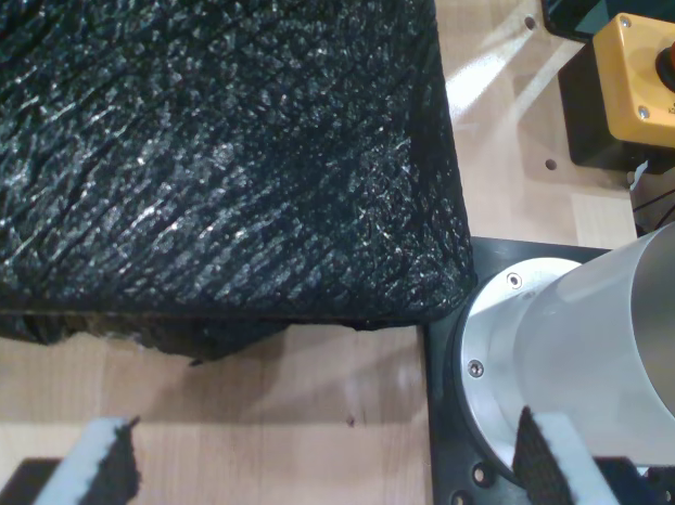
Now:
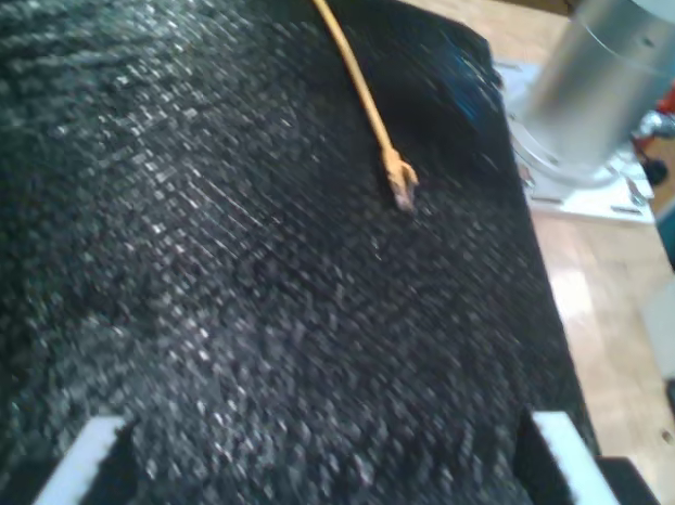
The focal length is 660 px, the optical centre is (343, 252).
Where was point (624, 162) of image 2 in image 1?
out of view
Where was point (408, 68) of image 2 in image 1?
out of view
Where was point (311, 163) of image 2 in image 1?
out of view
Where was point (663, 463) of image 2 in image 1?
[516, 33]
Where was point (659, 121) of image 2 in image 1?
out of view
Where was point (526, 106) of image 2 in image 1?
out of view
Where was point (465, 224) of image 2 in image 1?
out of view
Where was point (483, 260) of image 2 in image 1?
out of view
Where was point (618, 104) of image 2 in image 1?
out of view
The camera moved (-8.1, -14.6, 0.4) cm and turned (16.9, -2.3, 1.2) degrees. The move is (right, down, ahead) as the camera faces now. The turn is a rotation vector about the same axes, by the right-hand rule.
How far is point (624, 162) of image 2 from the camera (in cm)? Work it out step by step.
Match in image 1: out of view, so can't triangulate
Estimated depth ≈ 58.2 cm
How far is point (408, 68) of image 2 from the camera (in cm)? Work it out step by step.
Match in image 1: out of view, so can't triangulate
Estimated depth ≈ 47.0 cm
